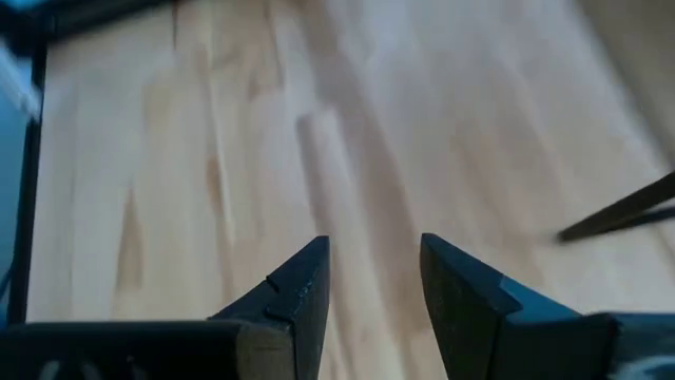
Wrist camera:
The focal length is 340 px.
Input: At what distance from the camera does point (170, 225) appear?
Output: 35.0 centimeters.
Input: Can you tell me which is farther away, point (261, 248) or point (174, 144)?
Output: Point (174, 144).
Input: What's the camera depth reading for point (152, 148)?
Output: 38.3 centimeters.
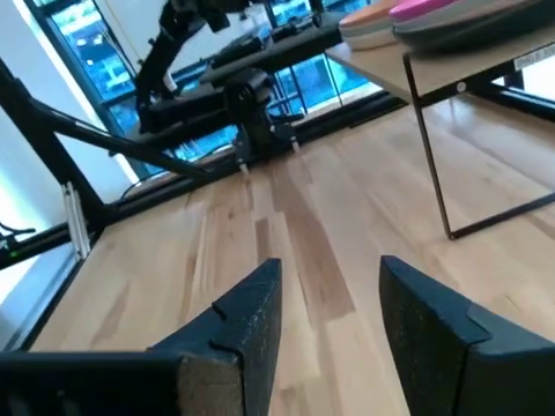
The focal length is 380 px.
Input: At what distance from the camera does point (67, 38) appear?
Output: 307.2 centimeters.
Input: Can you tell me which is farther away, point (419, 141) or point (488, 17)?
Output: Point (419, 141).
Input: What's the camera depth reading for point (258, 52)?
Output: 100.8 centimeters.
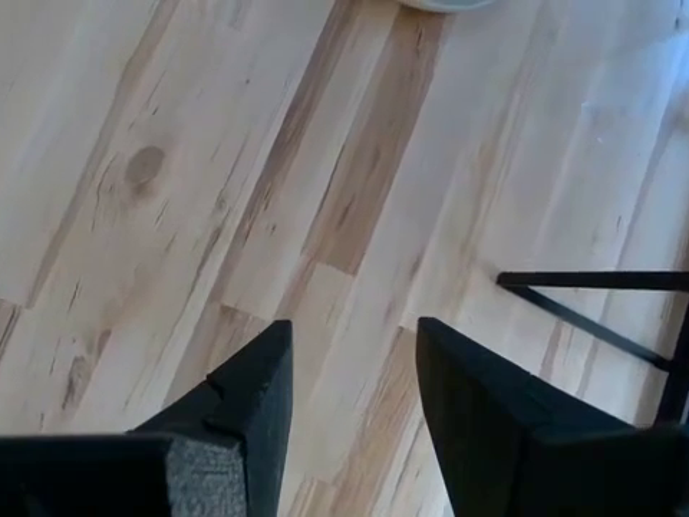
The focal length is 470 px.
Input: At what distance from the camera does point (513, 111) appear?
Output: 37.6 centimeters.
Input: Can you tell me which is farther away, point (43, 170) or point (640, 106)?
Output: Point (640, 106).
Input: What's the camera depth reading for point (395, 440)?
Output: 33.7 centimeters.
